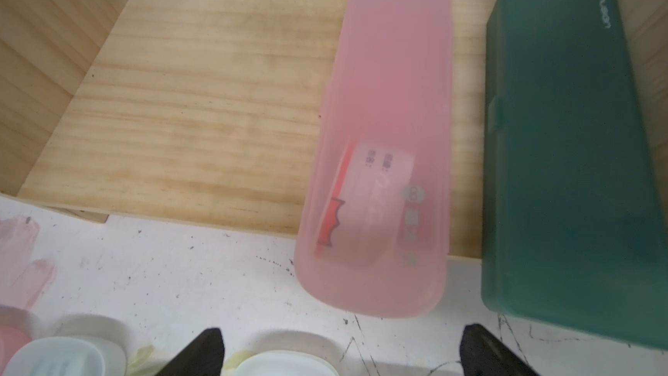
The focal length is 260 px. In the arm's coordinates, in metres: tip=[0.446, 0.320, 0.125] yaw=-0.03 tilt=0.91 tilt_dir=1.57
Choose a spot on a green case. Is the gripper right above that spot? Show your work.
Green case: at (566, 157)
Where the gripper would land: (346, 332)
Gap right in the picture ≈ 0.113 m
Gap up in the picture ≈ 0.076 m
Picture right, in the arm's axes = (cos(yaw), sin(yaw)) = (cos(-0.03), sin(-0.03)) = (1.000, -0.030)
Picture up, in the arm's axes = (-sin(yaw), cos(yaw)) = (0.030, 1.000)
Move = gap right * picture right + gap up * picture up = 0.113 * (1.000, -0.030) + 0.076 * (0.030, 1.000) = (0.115, 0.073) m
New position = tip + move = (0.446, 0.320) + (0.115, 0.073) = (0.561, 0.393) m
Distance to move = sqrt(0.115^2 + 0.073^2) = 0.136 m
Lined up (within 0.02 m)? 0.136 >= 0.02, so no
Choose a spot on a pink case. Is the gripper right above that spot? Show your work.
Pink case: at (382, 146)
Where the gripper would land: (346, 332)
Gap right in the picture ≈ 0.021 m
Gap up in the picture ≈ 0.089 m
Picture right, in the arm's axes = (cos(yaw), sin(yaw)) = (cos(-0.03), sin(-0.03)) = (1.000, -0.030)
Picture up, in the arm's axes = (-sin(yaw), cos(yaw)) = (0.030, 1.000)
Move = gap right * picture right + gap up * picture up = 0.021 * (1.000, -0.030) + 0.089 * (0.030, 1.000) = (0.024, 0.088) m
New position = tip + move = (0.446, 0.320) + (0.024, 0.088) = (0.470, 0.408) m
Distance to move = sqrt(0.024^2 + 0.088^2) = 0.091 m
Lined up (within 0.02 m)? 0.091 >= 0.02, so no
